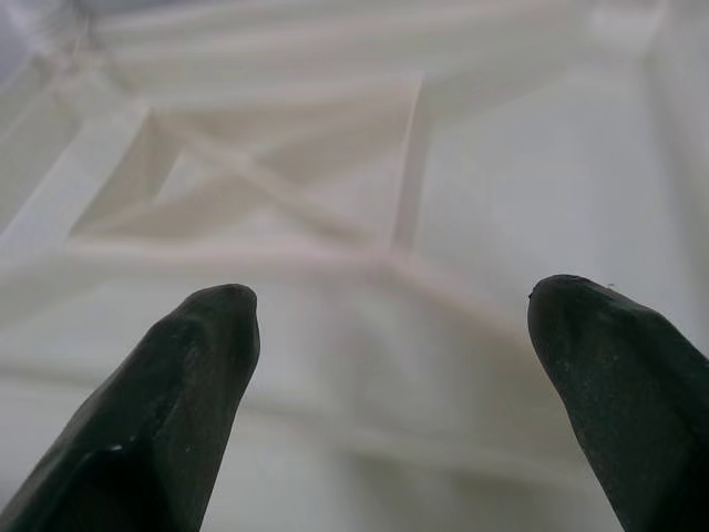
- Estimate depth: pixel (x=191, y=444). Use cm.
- The depth is 6.4 cm.
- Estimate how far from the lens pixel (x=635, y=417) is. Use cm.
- Pixel (x=635, y=417) sits about 6.6 cm away.
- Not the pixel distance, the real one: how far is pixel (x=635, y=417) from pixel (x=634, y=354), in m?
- They're about 0.009 m apart.
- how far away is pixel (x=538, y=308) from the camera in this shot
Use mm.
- I'd estimate 96 mm.
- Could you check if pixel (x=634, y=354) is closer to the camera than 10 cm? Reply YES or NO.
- YES
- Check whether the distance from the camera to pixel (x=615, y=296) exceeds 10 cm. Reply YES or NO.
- NO
